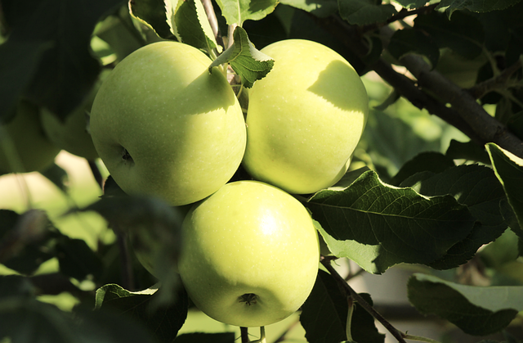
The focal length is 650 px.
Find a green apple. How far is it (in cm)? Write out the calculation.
Position in the image: (168, 124)
Edge pixels: (131, 53), (207, 196)
Size in the image = √((207 − 131)² + (196 − 53)²) = 162 px
True size ≈ 7.4 cm
Depth = focal length × true size ÷ size in the image = 650 × 7.4 ÷ 162 = 29.7 cm
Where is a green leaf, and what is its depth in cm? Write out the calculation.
Position in the image: (387, 223)
Edge pixels: (312, 215), (469, 230)
Size in the image = √((469 − 312)² + (230 − 215)²) = 158 px
True size ≈ 8.0 cm
Depth = focal length × true size ÷ size in the image = 650 × 8.0 ÷ 158 = 32.9 cm
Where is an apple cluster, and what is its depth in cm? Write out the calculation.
Position in the image: (212, 142)
Edge pixels: (183, 44), (293, 312)
Size in the image = √((293 − 183)² + (312 − 44)²) = 290 px
True size ≈ 13.9 cm
Depth = focal length × true size ÷ size in the image = 650 × 13.9 ÷ 290 = 31.2 cm
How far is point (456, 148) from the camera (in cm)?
43.2
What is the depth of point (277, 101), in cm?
32.2
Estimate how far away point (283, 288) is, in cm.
31.1
